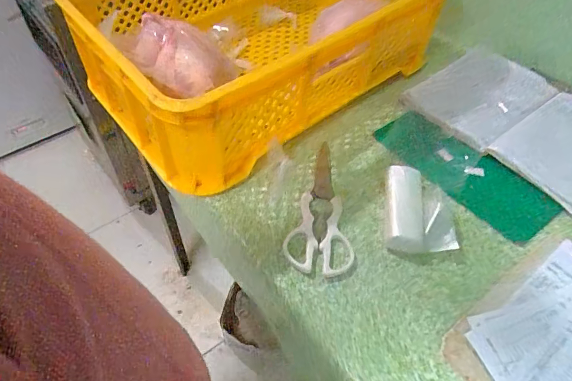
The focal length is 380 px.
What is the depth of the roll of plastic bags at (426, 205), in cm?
46.1
